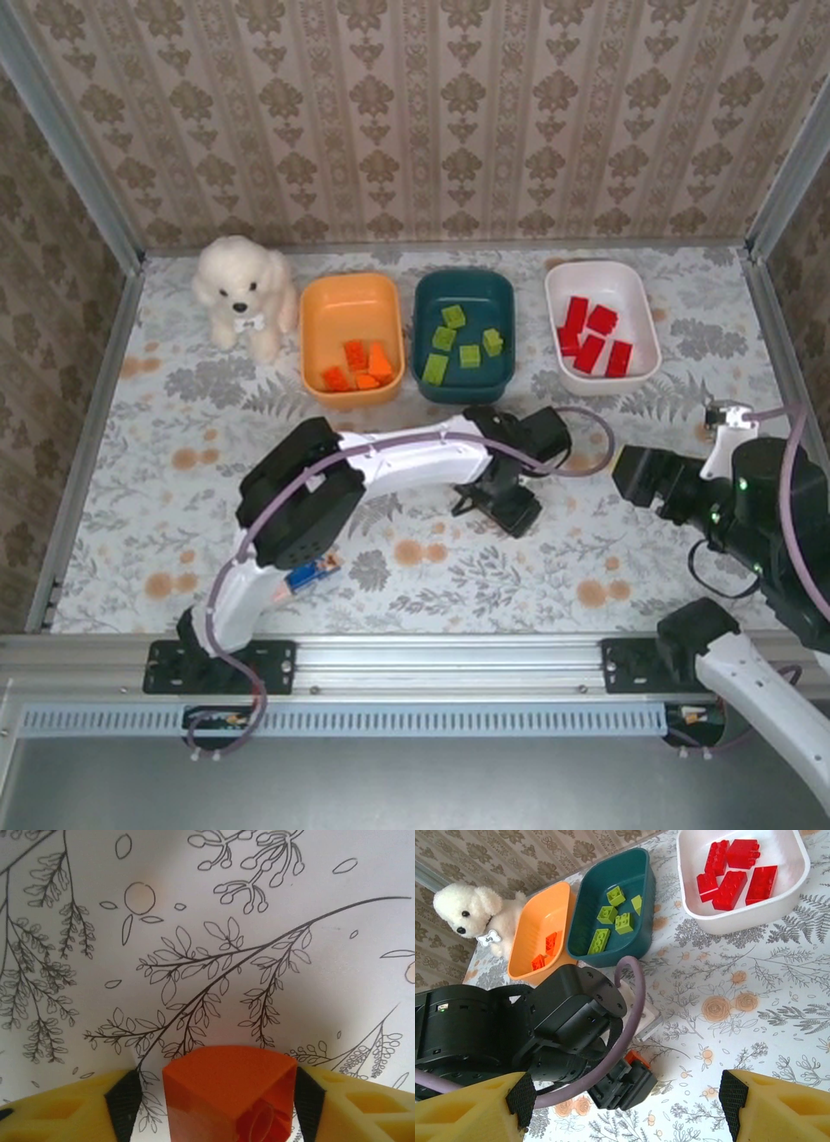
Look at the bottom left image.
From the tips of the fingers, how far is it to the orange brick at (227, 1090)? 2.4 cm
